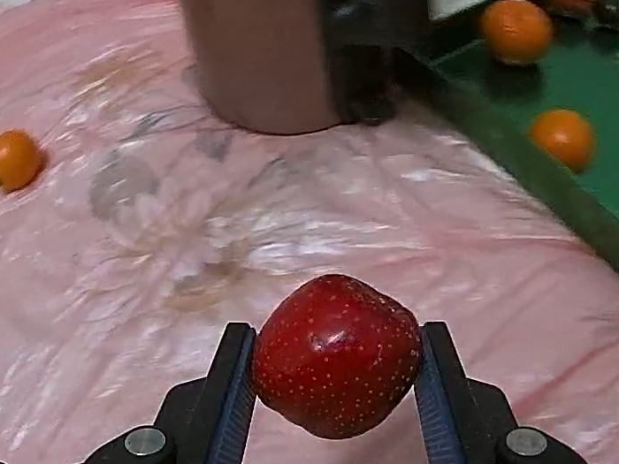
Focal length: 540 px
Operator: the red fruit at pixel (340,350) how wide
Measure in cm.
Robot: 3.1
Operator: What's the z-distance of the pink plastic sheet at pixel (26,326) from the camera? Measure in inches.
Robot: 10.2
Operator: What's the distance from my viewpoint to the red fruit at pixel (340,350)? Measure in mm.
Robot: 99
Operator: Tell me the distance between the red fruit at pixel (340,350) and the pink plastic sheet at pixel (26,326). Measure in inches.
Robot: 9.3
